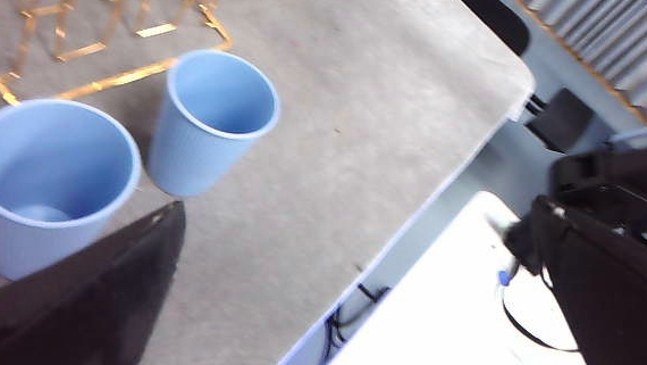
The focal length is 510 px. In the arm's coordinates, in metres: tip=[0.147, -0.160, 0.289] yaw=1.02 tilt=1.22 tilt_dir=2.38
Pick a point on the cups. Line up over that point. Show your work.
Cups: pixel (56, 180)
Where the gripper would land: below the image
Offset right in the image ≈ -0.099 m
Offset up in the image ≈ 0.144 m
Image right, in the arm's axes = (cos(yaw), sin(yaw)) = (cos(1.02), sin(1.02)) = (0.523, 0.852)
Image up, in the arm's axes = (-sin(yaw), cos(yaw)) = (-0.852, 0.523)
Move = offset right × image right + offset up × image up = -0.099 × (0.523, 0.852) + 0.144 × (-0.852, 0.523) = (-0.174, -0.009) m
Target = tip + move = (0.147, -0.160) + (-0.174, -0.009) = (-0.027, -0.169) m
Length of the move = √((-0.174)² + (-0.009)²) = 0.174 m
Lined up already (within 0.02 m)? 0.174 ≥ 0.02, so no
